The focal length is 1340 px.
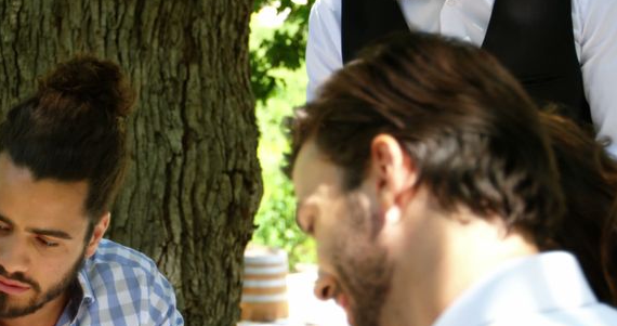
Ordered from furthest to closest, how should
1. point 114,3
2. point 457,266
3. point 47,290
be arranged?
point 114,3, point 47,290, point 457,266

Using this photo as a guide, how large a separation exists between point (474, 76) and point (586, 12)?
57.4 inches

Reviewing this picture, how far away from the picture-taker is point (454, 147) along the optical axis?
4.73 ft

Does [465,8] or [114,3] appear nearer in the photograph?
[465,8]

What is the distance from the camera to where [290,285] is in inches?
433

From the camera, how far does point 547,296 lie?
1.33 metres

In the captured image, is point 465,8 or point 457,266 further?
point 465,8

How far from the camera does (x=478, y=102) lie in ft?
4.87

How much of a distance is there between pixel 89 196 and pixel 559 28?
3.59 ft

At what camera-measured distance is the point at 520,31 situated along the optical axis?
2.97 metres

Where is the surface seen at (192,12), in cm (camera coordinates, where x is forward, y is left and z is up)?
(423, 37, 48)

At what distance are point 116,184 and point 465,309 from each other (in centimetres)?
193

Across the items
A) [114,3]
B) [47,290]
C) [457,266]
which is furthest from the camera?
[114,3]

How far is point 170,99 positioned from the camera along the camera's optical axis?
4201 millimetres

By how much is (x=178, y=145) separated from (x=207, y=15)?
1.40 feet

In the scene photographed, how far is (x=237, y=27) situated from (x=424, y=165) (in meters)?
3.04

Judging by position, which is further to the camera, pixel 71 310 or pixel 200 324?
pixel 200 324

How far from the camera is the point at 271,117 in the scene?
534 inches

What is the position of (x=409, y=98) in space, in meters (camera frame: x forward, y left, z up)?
(1.49, -0.11, 0.07)

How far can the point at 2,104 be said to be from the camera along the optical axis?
13.3ft

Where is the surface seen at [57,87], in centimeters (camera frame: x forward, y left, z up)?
(307, 58, 18)

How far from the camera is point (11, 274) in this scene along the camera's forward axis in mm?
2900

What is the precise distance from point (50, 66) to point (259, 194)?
0.85 meters
